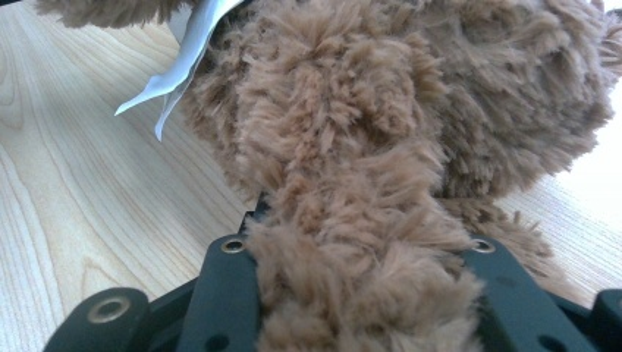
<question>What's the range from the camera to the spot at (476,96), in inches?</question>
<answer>I'd say 3.4 inches.</answer>
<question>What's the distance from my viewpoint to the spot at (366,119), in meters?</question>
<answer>It's roughly 0.078 meters from the lens.</answer>
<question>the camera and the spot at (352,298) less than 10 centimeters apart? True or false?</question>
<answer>True.</answer>
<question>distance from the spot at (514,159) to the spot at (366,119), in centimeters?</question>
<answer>Looks like 5.2 centimeters.</answer>
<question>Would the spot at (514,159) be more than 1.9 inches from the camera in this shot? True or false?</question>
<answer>True.</answer>
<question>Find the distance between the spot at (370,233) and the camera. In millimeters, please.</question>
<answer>Estimated at 68 millimeters.</answer>
